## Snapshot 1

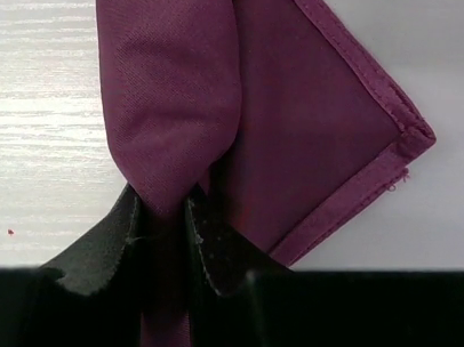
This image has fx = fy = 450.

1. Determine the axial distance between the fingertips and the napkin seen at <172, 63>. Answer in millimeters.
14 millimetres.
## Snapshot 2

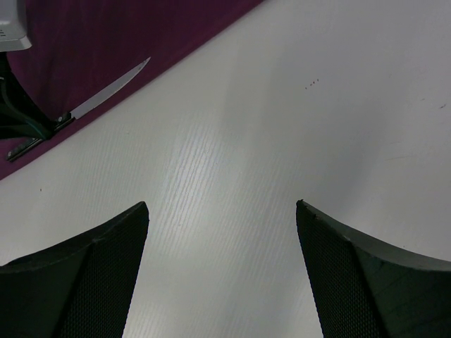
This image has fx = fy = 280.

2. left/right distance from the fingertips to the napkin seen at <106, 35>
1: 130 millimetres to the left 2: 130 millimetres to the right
1: 130 millimetres to the left
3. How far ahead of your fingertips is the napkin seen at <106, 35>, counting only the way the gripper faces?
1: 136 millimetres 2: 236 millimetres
2: 236 millimetres
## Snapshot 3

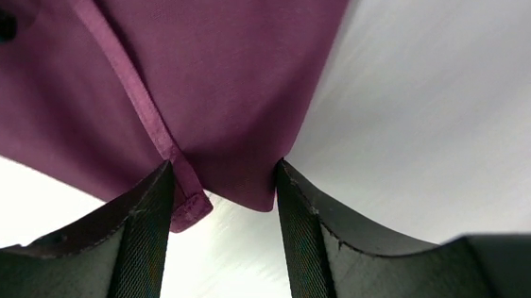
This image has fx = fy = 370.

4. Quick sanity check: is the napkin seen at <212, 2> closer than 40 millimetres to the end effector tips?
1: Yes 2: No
2: No
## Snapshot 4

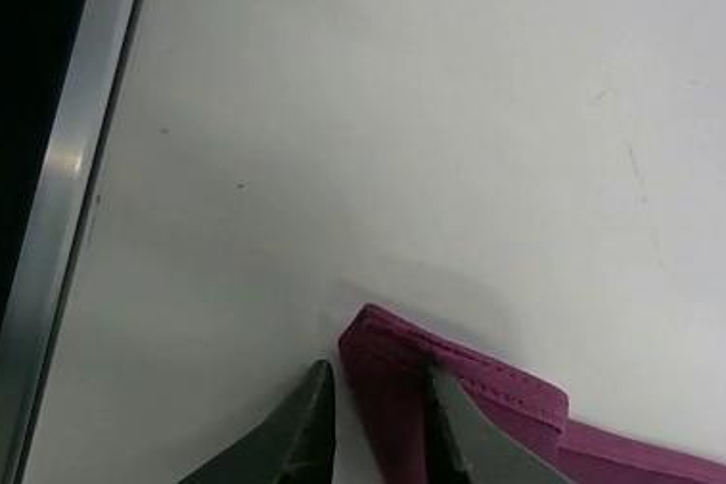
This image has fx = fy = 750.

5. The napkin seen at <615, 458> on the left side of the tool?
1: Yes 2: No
2: No
